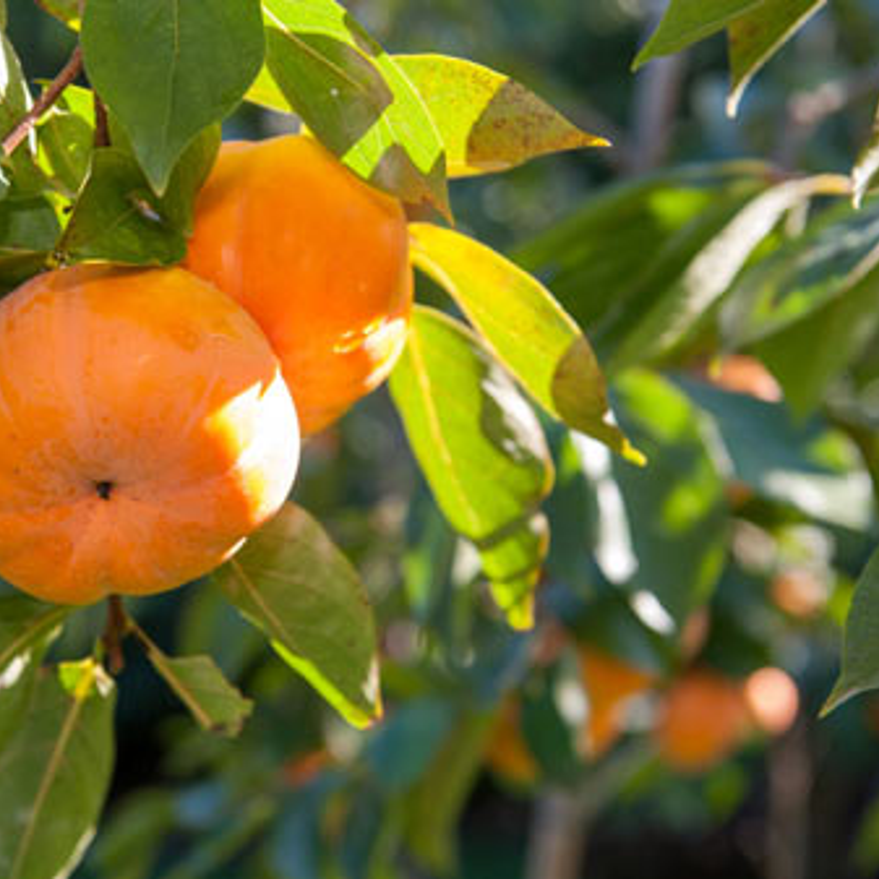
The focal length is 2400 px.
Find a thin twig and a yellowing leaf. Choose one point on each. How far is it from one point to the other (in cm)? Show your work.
Thin twig: pixel (45, 100), depth ≈ 50.4 cm
Yellowing leaf: pixel (489, 116), depth ≈ 53.1 cm
Difference across the image ≈ 9.6 cm
Depth difference = 53.1 − 50.4 = 2.7 cm
Total distance = √(difference across the image² + depth difference²) = √(9.6² + 2.7²) = 10.0 cm
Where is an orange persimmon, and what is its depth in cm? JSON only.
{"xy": [108, 434], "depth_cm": 48.1}
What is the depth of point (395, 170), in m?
0.51
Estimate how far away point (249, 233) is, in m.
0.52
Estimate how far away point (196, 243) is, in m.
0.52
